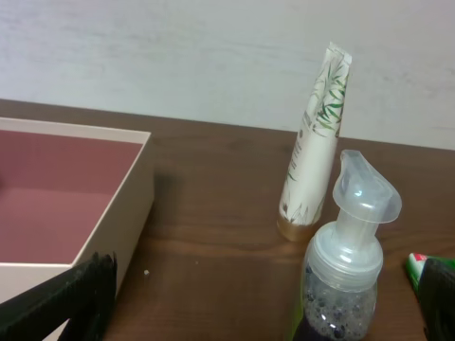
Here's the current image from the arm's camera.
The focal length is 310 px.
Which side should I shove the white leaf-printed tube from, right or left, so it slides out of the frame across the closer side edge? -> Left
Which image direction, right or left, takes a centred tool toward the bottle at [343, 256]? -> Right
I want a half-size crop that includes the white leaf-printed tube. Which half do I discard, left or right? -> Left
